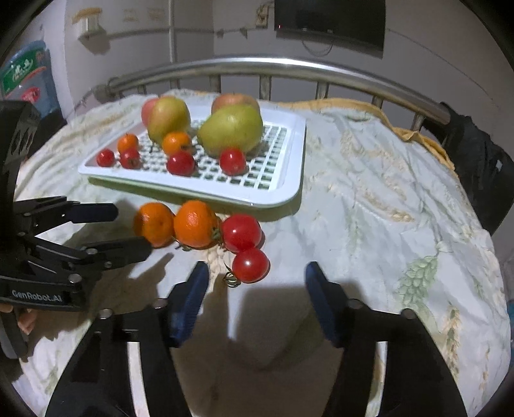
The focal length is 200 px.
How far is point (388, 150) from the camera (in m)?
0.283
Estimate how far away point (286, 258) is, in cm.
15.6
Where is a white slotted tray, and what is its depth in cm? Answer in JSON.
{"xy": [272, 180], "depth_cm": 21.8}
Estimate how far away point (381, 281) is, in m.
0.137
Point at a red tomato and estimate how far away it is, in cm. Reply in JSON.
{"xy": [181, 162], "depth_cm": 19.9}
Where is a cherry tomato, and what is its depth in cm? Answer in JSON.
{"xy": [250, 265], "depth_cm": 13.6}
